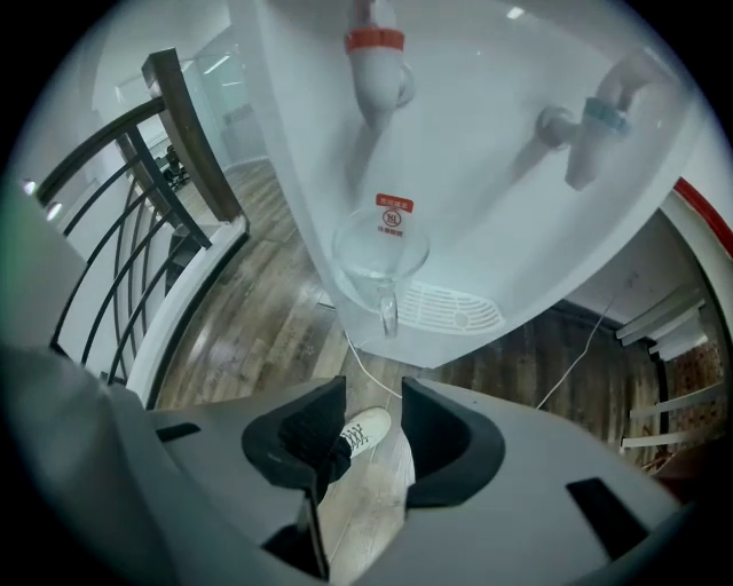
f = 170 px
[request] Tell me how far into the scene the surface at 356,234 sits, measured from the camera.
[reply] Roughly 172mm.
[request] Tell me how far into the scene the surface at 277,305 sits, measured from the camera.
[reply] Roughly 712mm.
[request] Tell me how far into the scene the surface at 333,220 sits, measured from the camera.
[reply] Roughly 158mm.
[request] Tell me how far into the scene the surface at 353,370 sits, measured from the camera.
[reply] Roughly 576mm.
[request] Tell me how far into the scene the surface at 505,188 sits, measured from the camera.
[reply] Roughly 88mm.
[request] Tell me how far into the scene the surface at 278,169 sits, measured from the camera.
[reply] Roughly 111mm.
